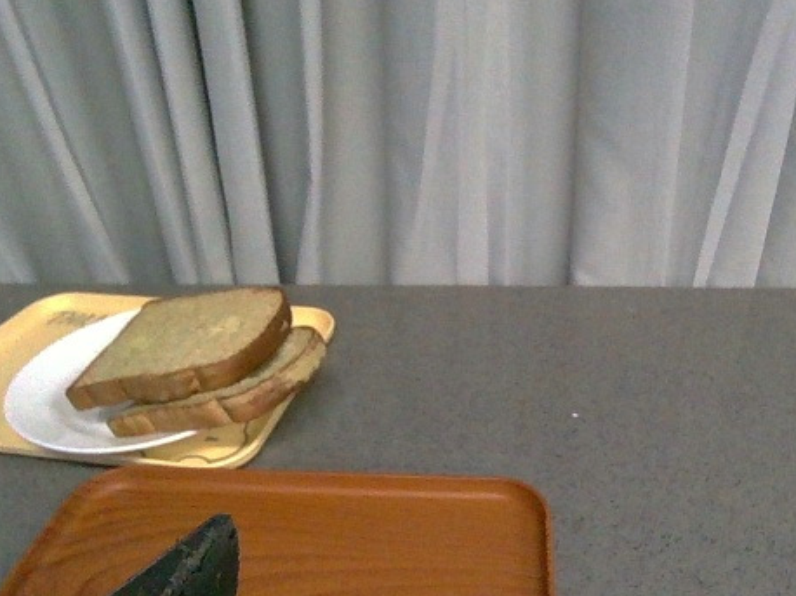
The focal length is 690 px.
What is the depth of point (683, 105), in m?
0.57
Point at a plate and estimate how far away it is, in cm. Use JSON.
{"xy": [40, 416], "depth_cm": 49.8}
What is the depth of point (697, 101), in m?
0.57
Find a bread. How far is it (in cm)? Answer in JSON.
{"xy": [186, 346], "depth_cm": 46.8}
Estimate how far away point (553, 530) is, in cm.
42.0
